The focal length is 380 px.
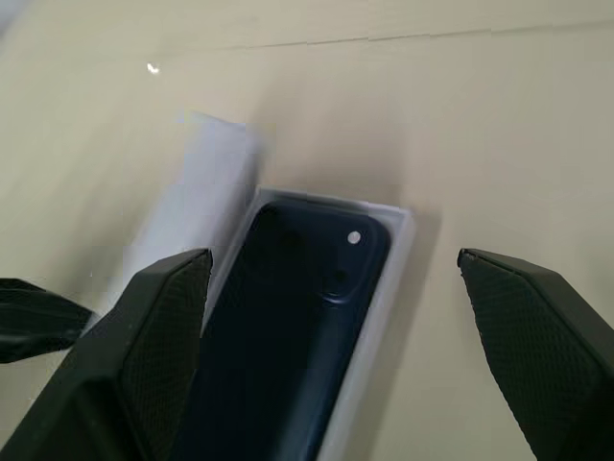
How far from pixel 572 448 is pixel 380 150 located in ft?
0.523

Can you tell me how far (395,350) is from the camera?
0.149m

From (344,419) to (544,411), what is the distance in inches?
3.63

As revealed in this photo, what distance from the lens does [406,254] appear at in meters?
0.165

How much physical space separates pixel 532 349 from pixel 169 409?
0.067 meters

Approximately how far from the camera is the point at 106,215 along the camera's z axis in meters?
0.302

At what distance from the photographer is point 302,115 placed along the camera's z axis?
0.244 m

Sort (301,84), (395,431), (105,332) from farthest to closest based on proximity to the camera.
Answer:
(301,84) → (395,431) → (105,332)

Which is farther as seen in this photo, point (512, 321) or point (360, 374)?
point (360, 374)

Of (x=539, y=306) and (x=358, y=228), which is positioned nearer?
(x=539, y=306)

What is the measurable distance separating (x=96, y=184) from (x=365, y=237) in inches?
10.54

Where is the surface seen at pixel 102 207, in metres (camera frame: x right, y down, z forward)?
(-0.165, -0.019, 0.311)

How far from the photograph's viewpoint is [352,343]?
0.499 feet

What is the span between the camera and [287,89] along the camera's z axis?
0.264 metres

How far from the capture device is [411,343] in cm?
14.8

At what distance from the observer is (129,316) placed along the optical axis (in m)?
0.064

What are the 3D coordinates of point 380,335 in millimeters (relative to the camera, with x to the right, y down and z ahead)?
(32, 43, 153)

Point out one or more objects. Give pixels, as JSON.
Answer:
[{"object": "phone", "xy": [287, 327]}]
